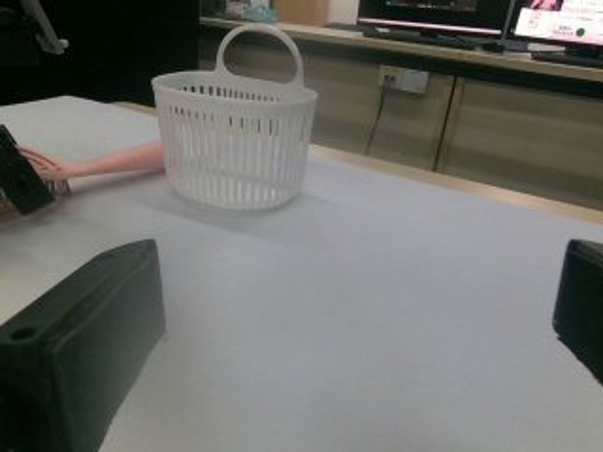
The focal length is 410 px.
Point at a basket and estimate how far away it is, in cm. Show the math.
Pixel: (234, 142)
Endpoints: (161, 132), (316, 106)
Span in the image = √((316 − 161)² + (132 − 106)²) = 157 px
Actual span ≈ 12.8 cm
Depth = focal length × actual span ÷ span in the image = 410 × 12.8 ÷ 157 = 33.4 cm
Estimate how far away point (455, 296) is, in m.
0.267
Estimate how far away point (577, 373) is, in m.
0.215
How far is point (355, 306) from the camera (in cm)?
25.0
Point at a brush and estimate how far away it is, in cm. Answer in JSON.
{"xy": [102, 162], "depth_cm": 35.2}
